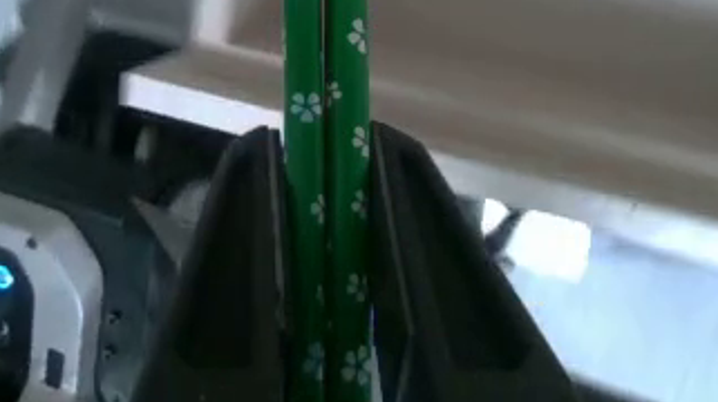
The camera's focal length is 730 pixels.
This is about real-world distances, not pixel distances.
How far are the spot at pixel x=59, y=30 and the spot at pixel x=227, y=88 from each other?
~16 in

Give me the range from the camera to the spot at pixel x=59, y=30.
~26 in

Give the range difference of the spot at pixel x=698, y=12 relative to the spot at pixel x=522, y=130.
~3 in

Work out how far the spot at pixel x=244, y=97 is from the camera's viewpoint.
~13 in

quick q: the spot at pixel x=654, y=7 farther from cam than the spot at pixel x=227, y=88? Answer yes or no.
yes

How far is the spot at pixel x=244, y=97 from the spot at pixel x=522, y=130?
~5 in

